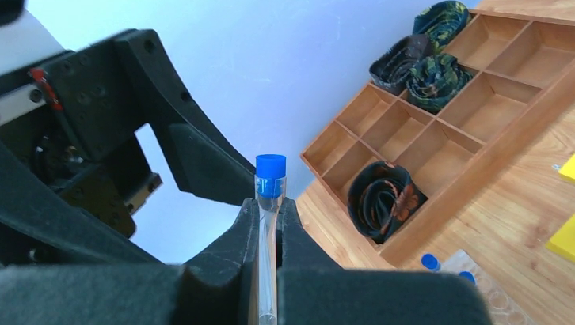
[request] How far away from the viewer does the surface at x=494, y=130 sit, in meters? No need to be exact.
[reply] It's roughly 0.43 m from the lens.
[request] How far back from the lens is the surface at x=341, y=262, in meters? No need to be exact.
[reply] That's 0.48 m.
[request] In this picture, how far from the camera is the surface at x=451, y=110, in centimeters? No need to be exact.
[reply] Looks like 44 cm.
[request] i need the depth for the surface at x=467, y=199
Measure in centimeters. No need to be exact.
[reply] It's 40 cm away.
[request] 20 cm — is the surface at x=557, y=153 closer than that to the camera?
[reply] No.
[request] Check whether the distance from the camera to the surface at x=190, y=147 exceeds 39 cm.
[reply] No.
